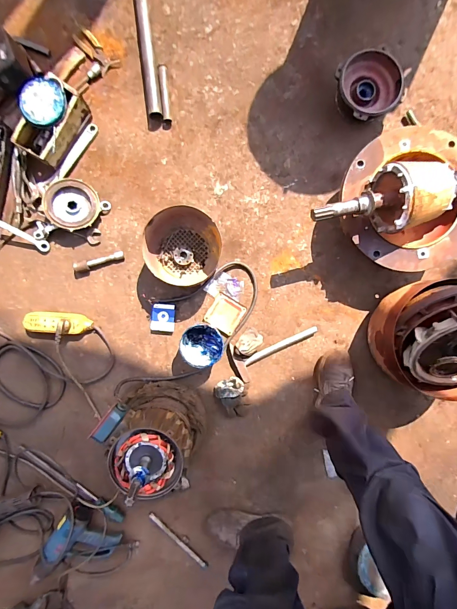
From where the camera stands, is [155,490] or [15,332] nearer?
[155,490]

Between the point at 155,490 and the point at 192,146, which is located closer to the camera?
the point at 155,490

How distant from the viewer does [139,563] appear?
0.940 meters

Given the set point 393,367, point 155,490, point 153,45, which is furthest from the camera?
point 153,45

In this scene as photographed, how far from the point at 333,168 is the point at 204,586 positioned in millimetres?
1372

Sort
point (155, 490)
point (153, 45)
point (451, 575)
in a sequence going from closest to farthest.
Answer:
point (451, 575) → point (155, 490) → point (153, 45)

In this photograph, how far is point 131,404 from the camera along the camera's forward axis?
85.7 cm

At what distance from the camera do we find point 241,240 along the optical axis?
92.9cm

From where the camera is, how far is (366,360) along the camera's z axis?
0.937 m

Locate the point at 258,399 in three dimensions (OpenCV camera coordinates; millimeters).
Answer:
(94, 295, 936)

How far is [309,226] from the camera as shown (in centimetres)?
93.2

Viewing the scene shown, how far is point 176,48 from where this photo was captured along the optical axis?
0.892 m

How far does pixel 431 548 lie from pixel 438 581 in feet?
0.117

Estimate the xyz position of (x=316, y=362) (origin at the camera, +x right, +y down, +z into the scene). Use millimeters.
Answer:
(272, 182, 939)

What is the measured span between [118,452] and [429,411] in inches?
36.60

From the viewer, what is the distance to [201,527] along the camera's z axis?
935mm

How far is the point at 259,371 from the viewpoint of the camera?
943 millimetres

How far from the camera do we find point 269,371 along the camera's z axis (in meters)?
0.947

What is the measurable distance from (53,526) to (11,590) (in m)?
0.292

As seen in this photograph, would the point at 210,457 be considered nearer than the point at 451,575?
No

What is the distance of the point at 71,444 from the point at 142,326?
1.454 feet

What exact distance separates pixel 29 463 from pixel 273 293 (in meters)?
0.923

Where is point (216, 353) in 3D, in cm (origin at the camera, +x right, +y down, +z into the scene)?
(-3.3, 13.9, 85.2)
